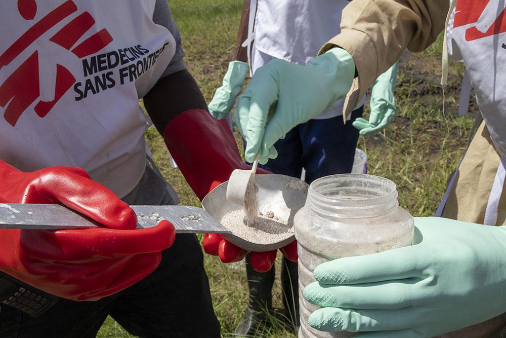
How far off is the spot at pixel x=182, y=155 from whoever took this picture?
~1.084 meters.
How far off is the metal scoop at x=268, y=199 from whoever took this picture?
~1.101 meters.
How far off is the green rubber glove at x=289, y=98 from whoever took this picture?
~1.032 meters.
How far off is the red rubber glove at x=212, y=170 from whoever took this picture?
~1.065 meters.
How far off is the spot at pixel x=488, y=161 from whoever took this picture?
~0.979 meters.
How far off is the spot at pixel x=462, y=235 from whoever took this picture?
~0.810 meters.
